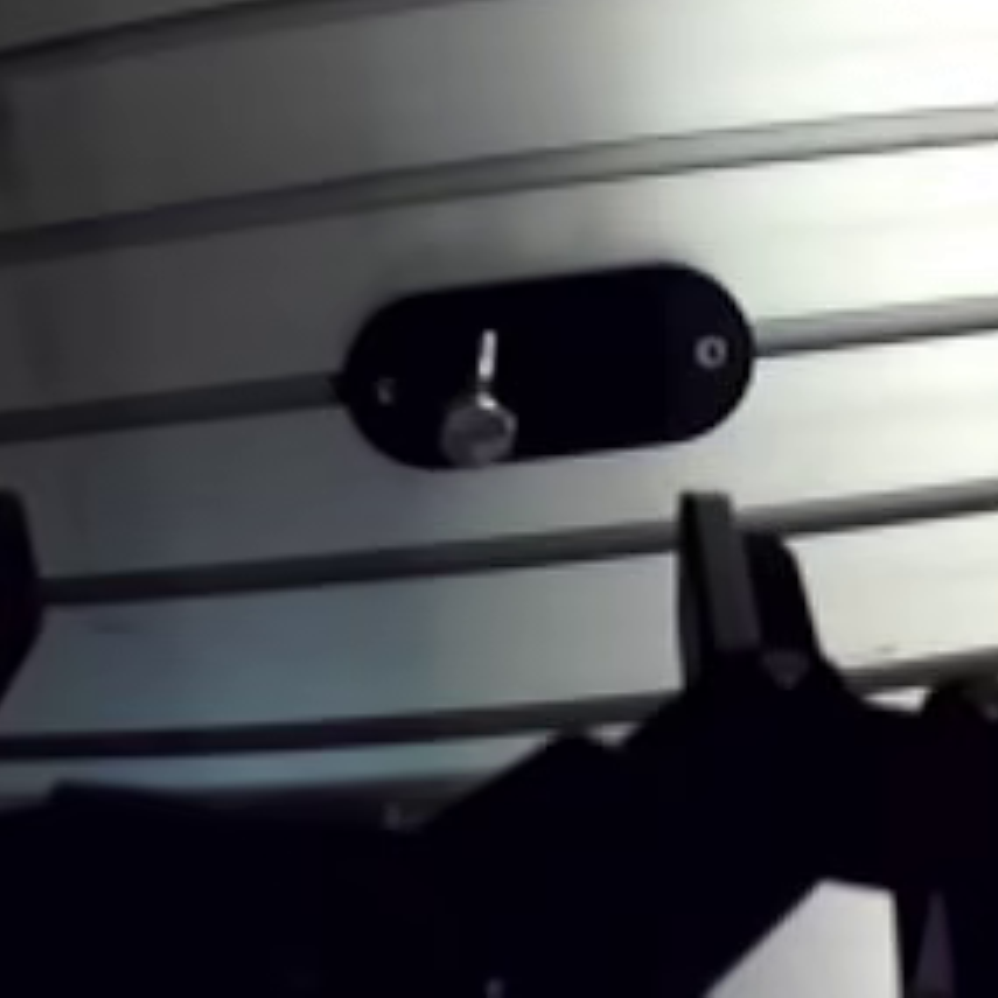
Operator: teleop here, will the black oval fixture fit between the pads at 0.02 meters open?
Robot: Nope
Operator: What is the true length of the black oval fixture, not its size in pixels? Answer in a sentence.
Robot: A ruler laid along the black oval fixture would read about 0.104 meters.
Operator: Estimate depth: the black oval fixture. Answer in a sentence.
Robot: The depth of the black oval fixture is 0.331 meters.
